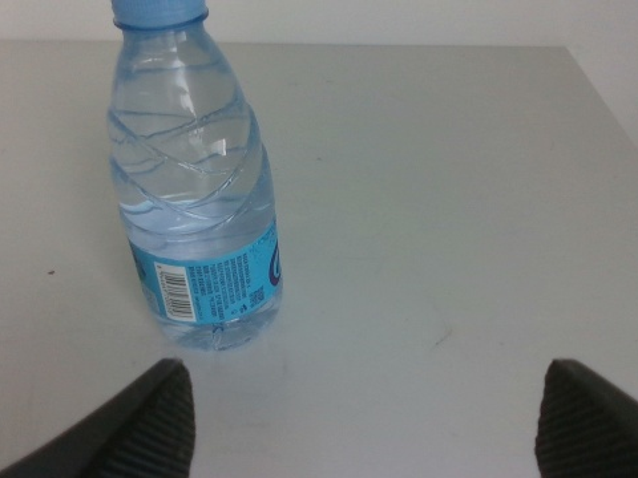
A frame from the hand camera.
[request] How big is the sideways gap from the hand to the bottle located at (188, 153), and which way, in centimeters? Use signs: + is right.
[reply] -6.1
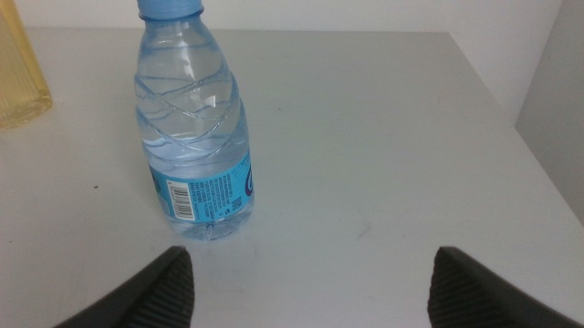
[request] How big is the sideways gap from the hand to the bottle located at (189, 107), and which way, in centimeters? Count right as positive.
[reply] -6.2
